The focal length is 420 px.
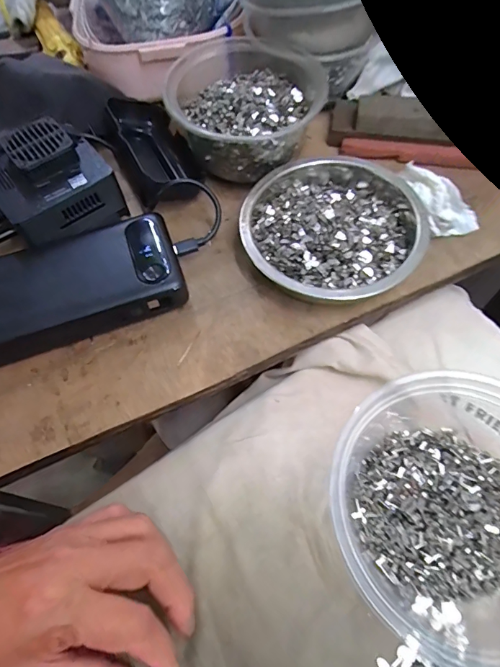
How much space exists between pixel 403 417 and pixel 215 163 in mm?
223

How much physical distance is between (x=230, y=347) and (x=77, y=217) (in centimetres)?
14.2

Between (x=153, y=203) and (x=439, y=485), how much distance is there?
0.277 m

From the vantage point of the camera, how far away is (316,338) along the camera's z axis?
280mm

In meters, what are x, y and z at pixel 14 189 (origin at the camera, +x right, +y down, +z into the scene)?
(-0.158, -0.097, 0.285)

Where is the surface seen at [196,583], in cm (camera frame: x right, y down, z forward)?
(-2.9, 13.7, 23.2)

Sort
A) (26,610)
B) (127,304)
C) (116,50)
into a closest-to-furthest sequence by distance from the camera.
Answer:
(26,610)
(127,304)
(116,50)

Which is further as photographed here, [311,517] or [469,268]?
[469,268]

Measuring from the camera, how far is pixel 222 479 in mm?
257

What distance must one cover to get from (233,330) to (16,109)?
0.214 metres

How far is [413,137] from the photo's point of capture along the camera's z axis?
13.43 inches

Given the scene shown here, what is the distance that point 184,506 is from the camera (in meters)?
0.255

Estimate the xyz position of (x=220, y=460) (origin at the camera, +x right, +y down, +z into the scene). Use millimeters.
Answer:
(-19, 79, 265)

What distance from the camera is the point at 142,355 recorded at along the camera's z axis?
0.891 ft

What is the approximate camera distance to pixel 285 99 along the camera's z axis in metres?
0.317

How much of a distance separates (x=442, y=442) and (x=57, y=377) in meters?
0.242

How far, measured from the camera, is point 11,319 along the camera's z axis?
0.257m

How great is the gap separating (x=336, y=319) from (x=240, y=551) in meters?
0.151

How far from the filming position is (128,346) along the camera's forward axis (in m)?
0.276

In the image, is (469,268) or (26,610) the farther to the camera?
(469,268)

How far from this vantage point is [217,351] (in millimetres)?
273

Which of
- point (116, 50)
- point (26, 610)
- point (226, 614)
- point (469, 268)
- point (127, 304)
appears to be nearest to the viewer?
point (26, 610)

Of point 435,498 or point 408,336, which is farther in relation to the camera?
point 408,336
